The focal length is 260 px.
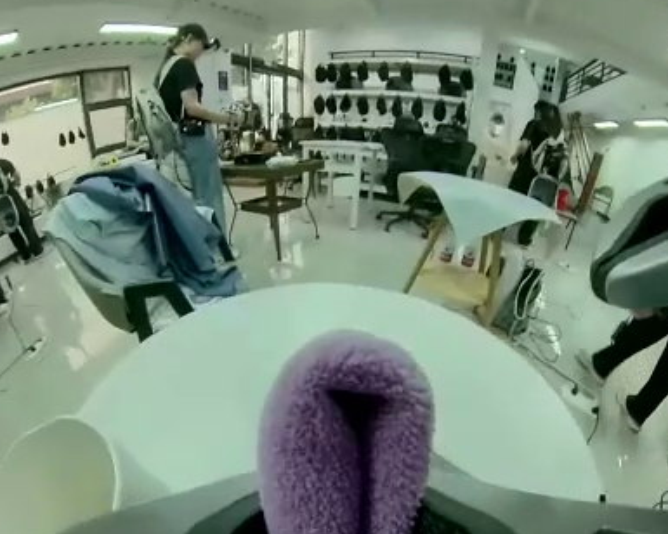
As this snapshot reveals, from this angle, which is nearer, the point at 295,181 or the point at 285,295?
the point at 285,295

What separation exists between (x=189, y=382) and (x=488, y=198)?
958mm

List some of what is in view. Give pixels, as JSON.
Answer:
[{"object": "cloth", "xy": [346, 481]}]

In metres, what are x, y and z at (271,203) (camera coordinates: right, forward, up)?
(-0.442, 1.902, 0.462)

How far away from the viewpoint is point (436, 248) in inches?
53.29

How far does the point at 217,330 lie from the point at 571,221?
429.6 centimetres

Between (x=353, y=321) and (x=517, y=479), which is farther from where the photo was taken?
(x=353, y=321)

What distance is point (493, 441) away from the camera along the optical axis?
16.6 cm

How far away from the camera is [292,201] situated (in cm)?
208.5

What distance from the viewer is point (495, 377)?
0.752 feet

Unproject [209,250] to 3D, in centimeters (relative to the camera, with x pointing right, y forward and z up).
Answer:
(-39.9, 81.8, 6.5)

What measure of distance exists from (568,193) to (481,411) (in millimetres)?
3833

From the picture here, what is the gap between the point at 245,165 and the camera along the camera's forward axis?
6.172 ft

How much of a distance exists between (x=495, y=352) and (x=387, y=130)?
2.864 meters

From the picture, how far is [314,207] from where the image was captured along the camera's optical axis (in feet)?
10.871

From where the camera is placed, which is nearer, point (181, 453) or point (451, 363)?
point (181, 453)

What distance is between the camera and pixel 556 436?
6.39 inches

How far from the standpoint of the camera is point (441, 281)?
3.942ft
